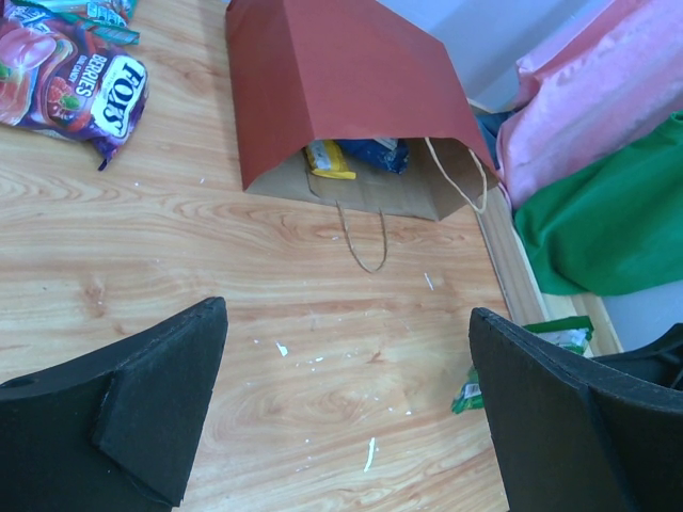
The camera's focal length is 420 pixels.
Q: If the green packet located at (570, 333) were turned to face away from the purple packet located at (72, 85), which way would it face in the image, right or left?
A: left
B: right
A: B
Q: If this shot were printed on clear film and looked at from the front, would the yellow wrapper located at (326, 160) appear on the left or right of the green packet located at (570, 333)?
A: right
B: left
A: B
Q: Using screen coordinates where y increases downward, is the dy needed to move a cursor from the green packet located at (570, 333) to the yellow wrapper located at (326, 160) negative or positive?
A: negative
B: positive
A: A
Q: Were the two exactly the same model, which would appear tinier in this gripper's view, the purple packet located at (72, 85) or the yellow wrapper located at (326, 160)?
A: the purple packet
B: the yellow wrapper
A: B
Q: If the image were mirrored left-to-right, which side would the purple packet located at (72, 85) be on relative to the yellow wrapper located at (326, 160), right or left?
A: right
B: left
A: A
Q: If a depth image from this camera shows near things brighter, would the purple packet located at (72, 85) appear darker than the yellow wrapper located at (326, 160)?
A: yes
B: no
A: B
